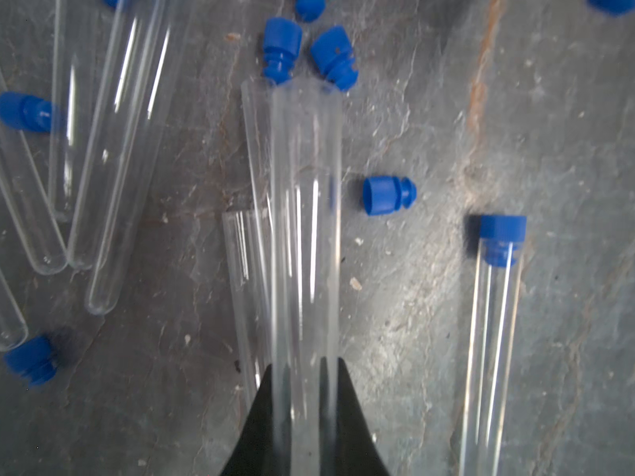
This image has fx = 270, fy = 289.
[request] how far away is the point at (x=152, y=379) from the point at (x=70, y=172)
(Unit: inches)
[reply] Roughly 4.1 in.
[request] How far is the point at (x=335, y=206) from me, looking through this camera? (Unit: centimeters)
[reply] Roughly 12.3 cm.
